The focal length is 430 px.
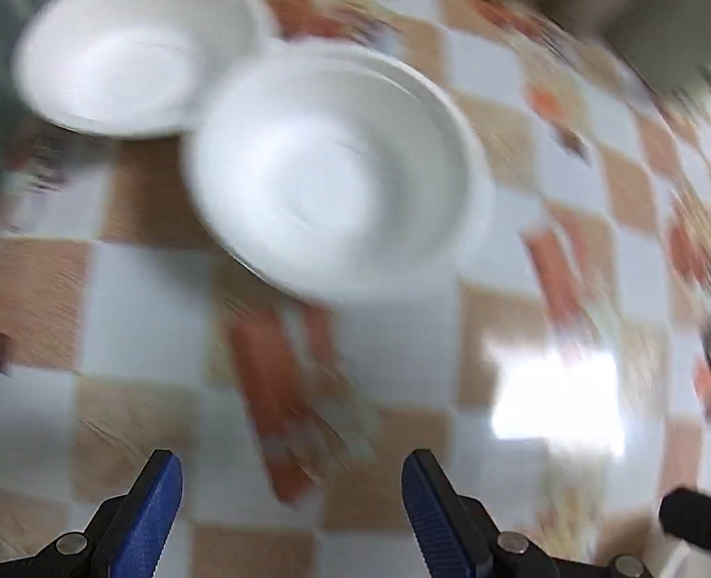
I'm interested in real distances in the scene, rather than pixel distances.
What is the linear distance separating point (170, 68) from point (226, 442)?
0.709 ft

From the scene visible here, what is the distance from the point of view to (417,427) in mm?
214

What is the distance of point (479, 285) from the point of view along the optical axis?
9.38 inches

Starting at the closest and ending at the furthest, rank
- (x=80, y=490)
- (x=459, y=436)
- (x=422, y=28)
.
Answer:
1. (x=80, y=490)
2. (x=459, y=436)
3. (x=422, y=28)

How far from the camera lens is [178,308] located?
19.8cm

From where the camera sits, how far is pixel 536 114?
0.916 feet

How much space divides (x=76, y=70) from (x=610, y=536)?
47.2 centimetres

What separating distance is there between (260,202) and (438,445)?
6.20 inches

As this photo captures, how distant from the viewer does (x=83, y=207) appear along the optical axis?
19.4cm

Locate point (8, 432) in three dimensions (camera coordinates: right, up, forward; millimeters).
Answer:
(-179, -70, 161)

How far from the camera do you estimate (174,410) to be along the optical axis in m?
0.188

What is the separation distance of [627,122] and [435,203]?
0.259m

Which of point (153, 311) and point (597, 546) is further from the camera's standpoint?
point (597, 546)

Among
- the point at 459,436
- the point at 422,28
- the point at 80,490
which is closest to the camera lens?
the point at 80,490

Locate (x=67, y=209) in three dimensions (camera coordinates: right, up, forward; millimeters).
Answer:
(-152, 48, 191)

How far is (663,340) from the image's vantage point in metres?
0.274

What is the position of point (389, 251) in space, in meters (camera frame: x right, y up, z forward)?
(0.017, 0.018, 0.207)

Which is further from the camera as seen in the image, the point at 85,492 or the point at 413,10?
the point at 413,10

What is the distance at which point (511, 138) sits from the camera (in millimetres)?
267

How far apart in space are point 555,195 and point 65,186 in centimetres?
30.1

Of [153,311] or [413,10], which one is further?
[413,10]

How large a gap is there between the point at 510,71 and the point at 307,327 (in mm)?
246

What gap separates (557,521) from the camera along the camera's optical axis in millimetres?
225
